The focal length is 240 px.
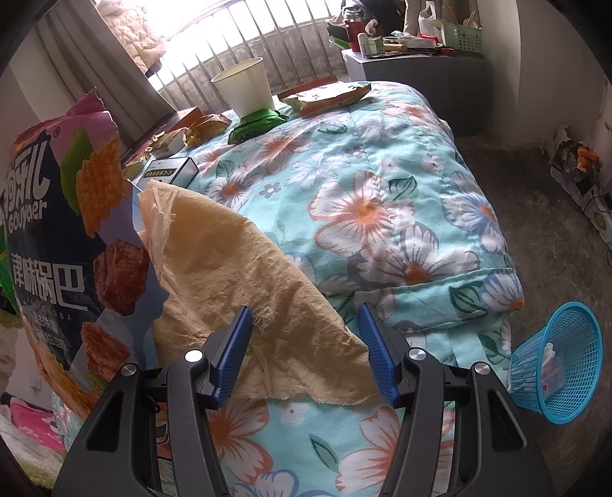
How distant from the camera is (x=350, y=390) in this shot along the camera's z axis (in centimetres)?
10.0

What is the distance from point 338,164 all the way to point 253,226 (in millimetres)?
82

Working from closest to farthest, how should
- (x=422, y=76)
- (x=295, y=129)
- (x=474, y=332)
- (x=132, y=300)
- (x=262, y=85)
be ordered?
(x=132, y=300), (x=474, y=332), (x=295, y=129), (x=262, y=85), (x=422, y=76)

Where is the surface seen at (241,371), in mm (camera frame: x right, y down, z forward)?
(-35, 67, 119)

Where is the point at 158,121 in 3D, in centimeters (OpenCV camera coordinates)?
(-88.6, -80.2, 107.0)

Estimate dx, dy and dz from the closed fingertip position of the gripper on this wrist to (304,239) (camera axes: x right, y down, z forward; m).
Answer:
(0.000, -0.044, 0.010)

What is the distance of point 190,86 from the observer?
5.447 ft

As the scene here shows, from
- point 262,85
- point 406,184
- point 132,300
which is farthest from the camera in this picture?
point 262,85

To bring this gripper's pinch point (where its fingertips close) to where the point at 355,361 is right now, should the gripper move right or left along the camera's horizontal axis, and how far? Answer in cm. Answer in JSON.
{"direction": "right", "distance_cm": 2.3}

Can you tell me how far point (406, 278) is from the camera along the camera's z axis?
115 mm

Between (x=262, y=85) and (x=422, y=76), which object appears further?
(x=422, y=76)

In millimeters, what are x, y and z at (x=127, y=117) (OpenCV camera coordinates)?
(-1035, -797, 921)

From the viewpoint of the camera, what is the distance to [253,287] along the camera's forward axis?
0.127 m

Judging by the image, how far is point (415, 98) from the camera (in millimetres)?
225

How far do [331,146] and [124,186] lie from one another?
0.543 feet

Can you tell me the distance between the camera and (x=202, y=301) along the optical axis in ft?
0.406

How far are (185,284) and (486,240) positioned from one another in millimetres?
184

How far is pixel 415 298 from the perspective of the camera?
10.9cm

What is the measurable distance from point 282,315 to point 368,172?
4.58 inches

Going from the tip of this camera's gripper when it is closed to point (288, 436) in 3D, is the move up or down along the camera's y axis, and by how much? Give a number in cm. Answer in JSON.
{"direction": "down", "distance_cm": 6.1}

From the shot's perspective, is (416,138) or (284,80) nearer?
(416,138)

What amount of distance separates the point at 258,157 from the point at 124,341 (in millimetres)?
196

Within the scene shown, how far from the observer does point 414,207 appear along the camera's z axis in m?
0.136

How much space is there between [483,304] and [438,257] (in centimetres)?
3.7

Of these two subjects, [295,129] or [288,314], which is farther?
[295,129]

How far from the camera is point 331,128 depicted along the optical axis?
0.651 ft

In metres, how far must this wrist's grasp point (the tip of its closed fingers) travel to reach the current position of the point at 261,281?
0.032
